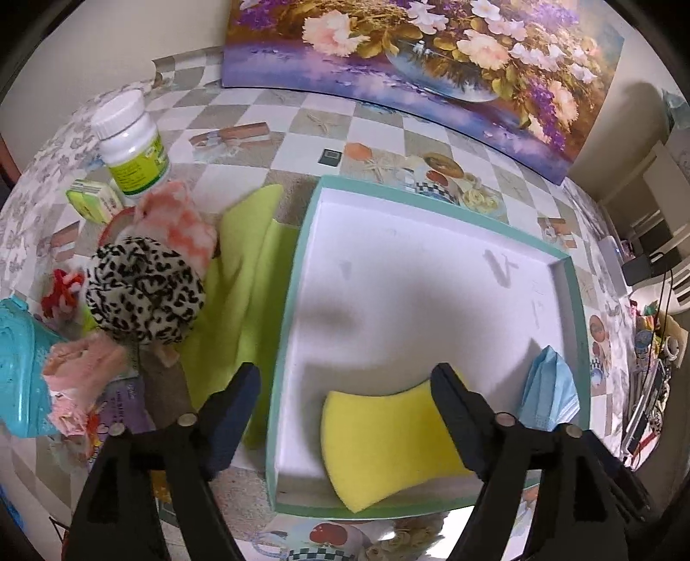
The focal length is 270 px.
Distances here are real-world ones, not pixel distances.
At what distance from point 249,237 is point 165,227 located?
58mm

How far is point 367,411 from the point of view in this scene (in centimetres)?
13.2

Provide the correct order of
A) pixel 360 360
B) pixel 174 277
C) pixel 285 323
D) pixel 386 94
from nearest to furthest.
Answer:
1. pixel 174 277
2. pixel 285 323
3. pixel 360 360
4. pixel 386 94

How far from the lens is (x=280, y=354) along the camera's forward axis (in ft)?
0.461

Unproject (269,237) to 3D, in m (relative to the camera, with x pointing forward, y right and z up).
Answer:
(0.187, -0.055, 0.044)

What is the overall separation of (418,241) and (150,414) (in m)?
0.248

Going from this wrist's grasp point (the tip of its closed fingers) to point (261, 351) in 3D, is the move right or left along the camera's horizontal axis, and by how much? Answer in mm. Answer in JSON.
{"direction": "left", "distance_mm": 52}

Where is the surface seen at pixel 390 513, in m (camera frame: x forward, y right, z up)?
(0.115, 0.027, -0.127)

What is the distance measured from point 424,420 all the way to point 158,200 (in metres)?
0.217

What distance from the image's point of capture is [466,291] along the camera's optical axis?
0.205 metres

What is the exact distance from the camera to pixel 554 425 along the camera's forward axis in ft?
0.438

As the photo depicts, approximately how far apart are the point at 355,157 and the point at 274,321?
0.600 ft

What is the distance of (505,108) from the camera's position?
0.844ft

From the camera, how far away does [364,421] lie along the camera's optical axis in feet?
0.425

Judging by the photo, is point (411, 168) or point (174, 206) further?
point (411, 168)

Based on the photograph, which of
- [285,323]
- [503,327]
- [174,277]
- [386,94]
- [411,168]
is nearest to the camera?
[174,277]

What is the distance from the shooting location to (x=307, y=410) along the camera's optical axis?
154mm

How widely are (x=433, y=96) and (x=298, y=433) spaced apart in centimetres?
40.8

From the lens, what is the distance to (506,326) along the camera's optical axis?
0.202m

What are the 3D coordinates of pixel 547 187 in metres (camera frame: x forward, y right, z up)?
(0.311, 0.333, 0.179)

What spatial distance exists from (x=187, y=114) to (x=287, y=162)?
187 millimetres

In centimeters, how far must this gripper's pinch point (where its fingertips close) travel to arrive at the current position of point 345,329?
4.8

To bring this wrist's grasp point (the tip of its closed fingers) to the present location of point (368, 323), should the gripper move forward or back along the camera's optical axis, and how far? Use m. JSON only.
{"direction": "forward", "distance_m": 0.050}

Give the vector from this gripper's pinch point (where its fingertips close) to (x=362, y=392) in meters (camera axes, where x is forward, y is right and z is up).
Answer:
(0.033, 0.013, -0.027)

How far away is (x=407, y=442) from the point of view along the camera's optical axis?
12.8cm

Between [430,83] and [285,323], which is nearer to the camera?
[285,323]

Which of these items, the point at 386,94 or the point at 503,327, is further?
the point at 386,94
